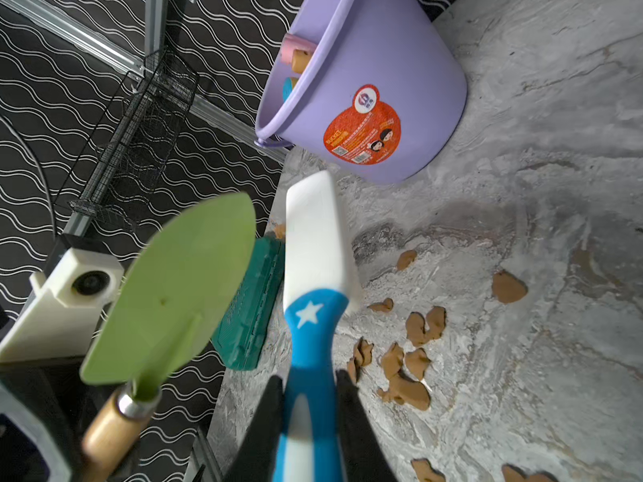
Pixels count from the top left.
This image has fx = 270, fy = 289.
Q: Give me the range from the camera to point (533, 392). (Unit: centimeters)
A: 18.3 centimeters
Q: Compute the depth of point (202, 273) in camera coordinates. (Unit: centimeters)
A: 12.3 centimeters
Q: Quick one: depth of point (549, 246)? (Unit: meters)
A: 0.201 meters
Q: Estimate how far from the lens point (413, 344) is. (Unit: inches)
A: 10.2 inches
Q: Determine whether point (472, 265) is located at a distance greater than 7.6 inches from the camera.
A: yes
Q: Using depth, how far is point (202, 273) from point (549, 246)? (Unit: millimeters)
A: 232 millimeters
